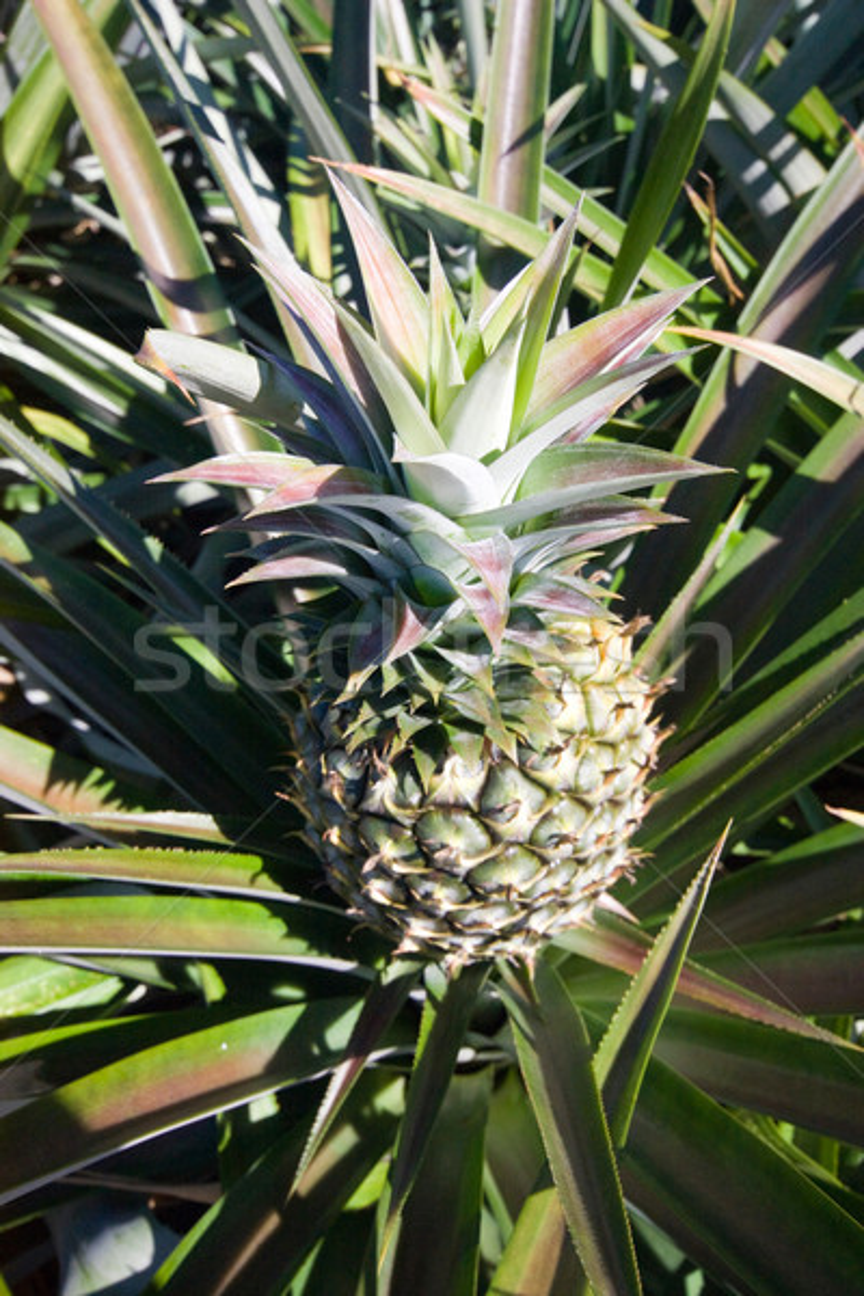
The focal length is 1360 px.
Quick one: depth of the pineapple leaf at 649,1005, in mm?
419

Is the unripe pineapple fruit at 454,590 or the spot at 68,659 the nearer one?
unripe pineapple fruit at 454,590

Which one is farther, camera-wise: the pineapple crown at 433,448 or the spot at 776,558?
spot at 776,558

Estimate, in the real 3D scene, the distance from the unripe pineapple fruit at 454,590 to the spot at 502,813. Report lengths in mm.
75

